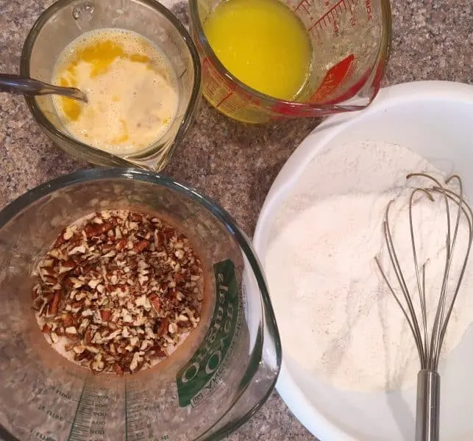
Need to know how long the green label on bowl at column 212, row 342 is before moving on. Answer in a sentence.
The real-world length of the green label on bowl at column 212, row 342 comes to approximately 4.2 inches.

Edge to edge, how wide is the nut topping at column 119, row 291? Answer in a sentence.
In reality, the nut topping at column 119, row 291 is 4.8 inches wide.

